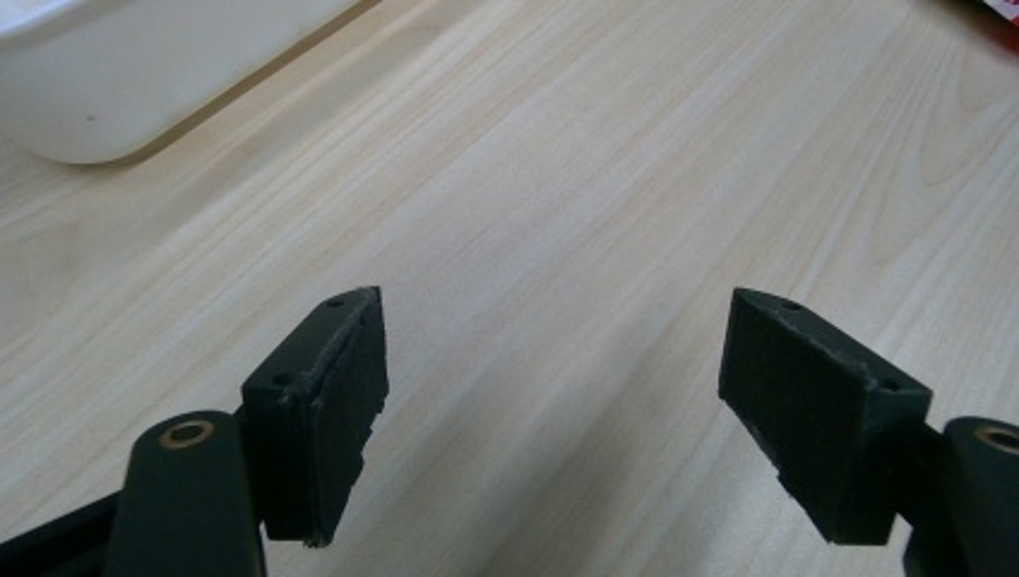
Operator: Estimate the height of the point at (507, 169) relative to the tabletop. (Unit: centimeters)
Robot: 0.0 centimeters
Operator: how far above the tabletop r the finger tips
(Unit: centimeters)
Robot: 2.8 centimeters
